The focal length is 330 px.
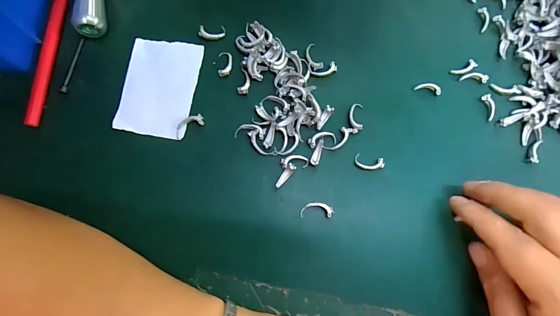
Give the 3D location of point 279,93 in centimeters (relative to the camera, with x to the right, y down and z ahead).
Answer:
(-0.1, -4.9, 24.6)

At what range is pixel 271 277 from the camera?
8.92 inches

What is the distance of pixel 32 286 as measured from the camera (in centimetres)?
16.5

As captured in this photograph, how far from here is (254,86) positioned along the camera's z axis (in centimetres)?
24.9

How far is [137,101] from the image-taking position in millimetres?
243

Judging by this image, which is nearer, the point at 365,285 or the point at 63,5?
the point at 365,285

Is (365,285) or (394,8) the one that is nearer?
(365,285)

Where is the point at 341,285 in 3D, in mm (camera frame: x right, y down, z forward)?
(43, 88, 227)

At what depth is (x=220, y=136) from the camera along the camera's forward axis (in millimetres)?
244

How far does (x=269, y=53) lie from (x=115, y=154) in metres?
0.14

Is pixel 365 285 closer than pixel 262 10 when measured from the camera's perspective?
Yes

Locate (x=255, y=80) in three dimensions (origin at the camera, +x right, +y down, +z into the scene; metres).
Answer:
(-0.018, -0.059, 0.249)

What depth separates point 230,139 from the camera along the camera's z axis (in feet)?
0.80

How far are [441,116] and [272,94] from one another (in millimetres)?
131

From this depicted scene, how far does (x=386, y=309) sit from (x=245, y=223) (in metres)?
0.11

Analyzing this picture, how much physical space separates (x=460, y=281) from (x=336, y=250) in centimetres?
8.9

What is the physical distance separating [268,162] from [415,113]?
119 millimetres

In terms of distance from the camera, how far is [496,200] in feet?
0.66

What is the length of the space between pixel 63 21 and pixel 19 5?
0.094 ft

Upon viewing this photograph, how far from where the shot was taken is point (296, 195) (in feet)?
0.77

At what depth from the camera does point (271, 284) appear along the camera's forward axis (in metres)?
0.23
